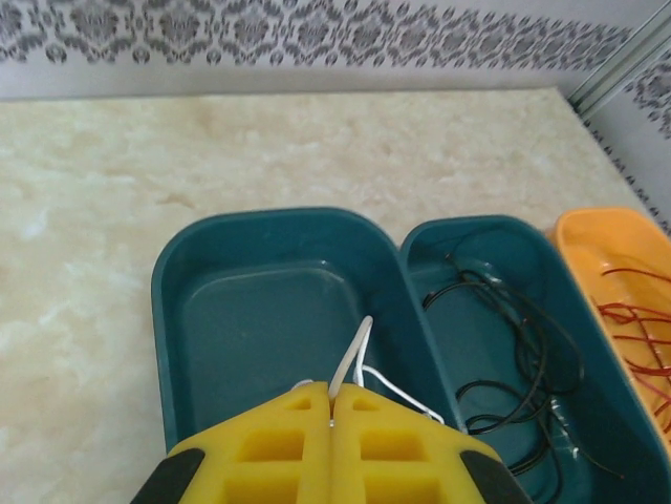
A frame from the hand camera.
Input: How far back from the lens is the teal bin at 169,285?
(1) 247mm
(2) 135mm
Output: 1
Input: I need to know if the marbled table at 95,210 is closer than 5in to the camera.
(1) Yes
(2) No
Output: 2
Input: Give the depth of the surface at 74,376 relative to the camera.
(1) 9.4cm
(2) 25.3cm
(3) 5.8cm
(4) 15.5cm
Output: 2
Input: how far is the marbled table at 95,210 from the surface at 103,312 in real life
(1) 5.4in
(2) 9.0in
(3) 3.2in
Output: 3
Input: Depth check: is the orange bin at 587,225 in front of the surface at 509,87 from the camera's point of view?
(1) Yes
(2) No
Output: 1
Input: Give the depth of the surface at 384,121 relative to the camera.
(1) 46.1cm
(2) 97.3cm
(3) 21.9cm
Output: 1
